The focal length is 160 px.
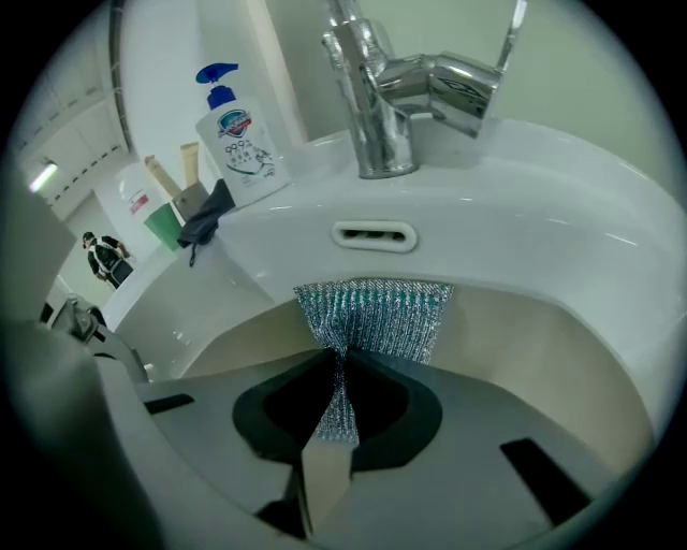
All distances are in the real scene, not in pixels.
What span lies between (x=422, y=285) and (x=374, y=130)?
0.11 m

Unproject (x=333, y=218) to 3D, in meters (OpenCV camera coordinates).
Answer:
(-0.007, -0.035, 0.102)

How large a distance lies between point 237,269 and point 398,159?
0.26 meters

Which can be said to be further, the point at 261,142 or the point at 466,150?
the point at 261,142

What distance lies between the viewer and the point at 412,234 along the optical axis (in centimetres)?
8.1

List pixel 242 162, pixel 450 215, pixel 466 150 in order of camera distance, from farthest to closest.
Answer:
pixel 242 162 → pixel 466 150 → pixel 450 215

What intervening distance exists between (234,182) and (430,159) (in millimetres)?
197

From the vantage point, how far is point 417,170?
0.329ft

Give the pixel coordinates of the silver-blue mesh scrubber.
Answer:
(376, 317)

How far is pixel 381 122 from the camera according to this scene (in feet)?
0.26

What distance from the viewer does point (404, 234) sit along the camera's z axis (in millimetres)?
89

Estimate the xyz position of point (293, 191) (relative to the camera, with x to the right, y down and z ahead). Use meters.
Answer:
(-0.050, -0.079, 0.147)

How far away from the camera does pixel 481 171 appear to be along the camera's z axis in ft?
0.26

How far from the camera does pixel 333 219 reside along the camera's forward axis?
10.2cm

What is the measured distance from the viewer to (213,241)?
223 mm

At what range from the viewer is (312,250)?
12.8 cm

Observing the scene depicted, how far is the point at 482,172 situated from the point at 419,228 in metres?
0.07

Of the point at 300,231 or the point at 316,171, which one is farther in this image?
the point at 316,171
